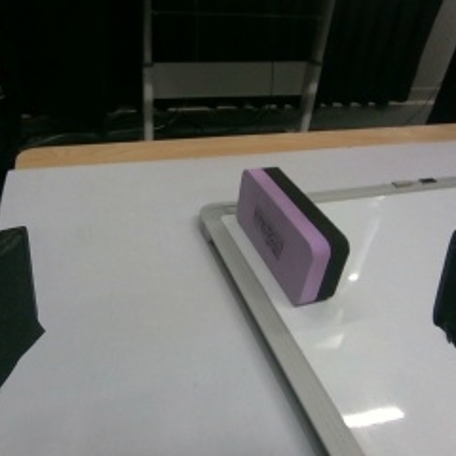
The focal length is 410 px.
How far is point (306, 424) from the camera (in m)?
0.218
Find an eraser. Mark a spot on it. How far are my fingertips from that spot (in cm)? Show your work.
Where the fingertips would meet: at (230, 255), depth ≈ 11.4 cm
Eraser: at (287, 232), depth ≈ 27.1 cm
Forward = object depth − fingertip depth = 27.1 − 11.4 = 15.7 cm
Right of the fingertips ≈ 5.1 cm
Down from the fingertips ≈ -0.5 cm
Total distance = √(forward² + right² + down²) = √(15.7² + 5.1² + (-0.5)²) = 16.5 cm
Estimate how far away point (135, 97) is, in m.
1.987
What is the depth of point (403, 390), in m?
0.228
